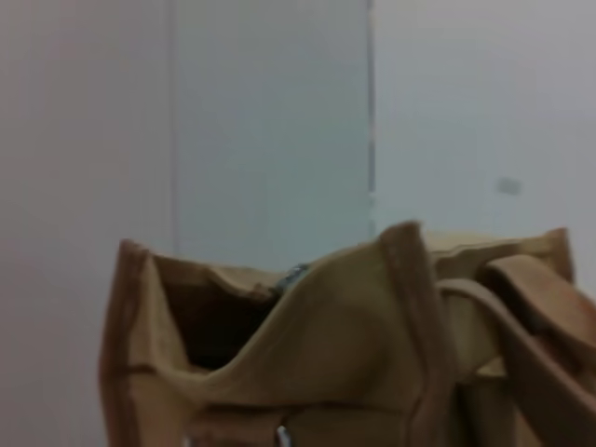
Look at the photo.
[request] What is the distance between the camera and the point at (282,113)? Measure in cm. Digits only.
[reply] 76.3
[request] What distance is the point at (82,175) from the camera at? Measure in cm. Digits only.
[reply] 52.2
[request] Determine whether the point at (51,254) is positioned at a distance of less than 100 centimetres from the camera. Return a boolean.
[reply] true
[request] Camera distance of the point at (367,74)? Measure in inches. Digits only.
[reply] 37.8
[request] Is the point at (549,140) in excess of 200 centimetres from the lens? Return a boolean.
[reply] false
